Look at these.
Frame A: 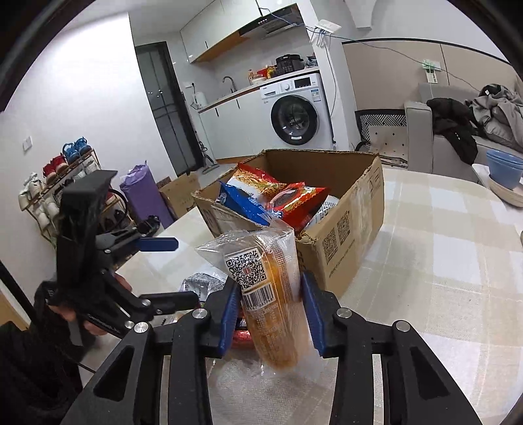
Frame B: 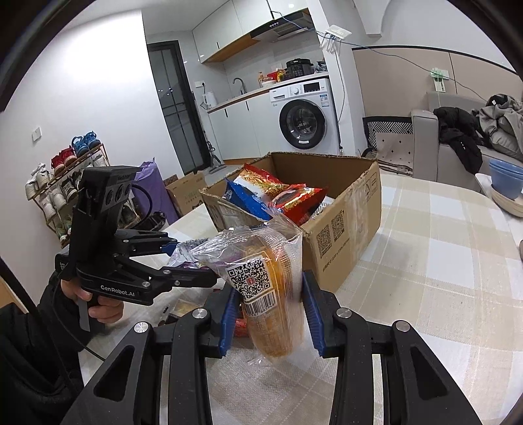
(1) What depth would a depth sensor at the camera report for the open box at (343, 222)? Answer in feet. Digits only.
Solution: 0.6
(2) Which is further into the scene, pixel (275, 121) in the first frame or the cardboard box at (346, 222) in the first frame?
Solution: pixel (275, 121) in the first frame
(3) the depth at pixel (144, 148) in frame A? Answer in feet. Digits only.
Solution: 5.5
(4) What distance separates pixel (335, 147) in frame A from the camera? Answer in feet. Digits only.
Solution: 6.4
